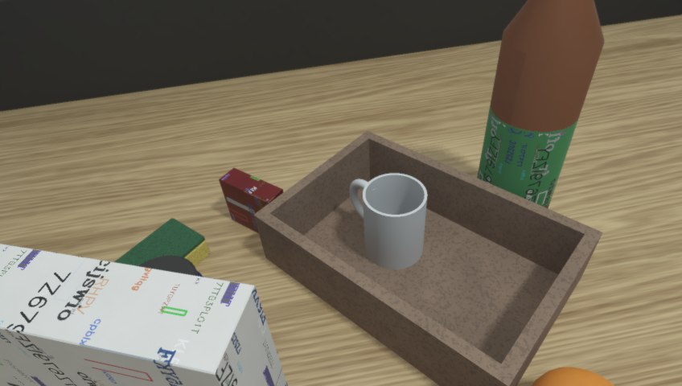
camera to point x=467, y=364 longer than camera to the mug near x=388, y=231? True or false?

false

camera to the box near x=247, y=196 longer than camera to point x=555, y=149? True or false?

true

camera to point x=77, y=281 longer than camera to point x=5, y=153? True or false?

false

camera to point x=503, y=137 longer than camera to point x=342, y=218? True or false?

false

I'm checking: point x=561, y=81 further than 21 centimeters from the camera? True or false?

true

Checking: how far is point x=503, y=137 from the box near x=247, y=196? Give it in cm.

About 29.6 centimeters, straight-line.

In the actual world, point x=467, y=364 is how far from point x=77, y=281? Give it in cm.

Close to 29.2 centimeters.

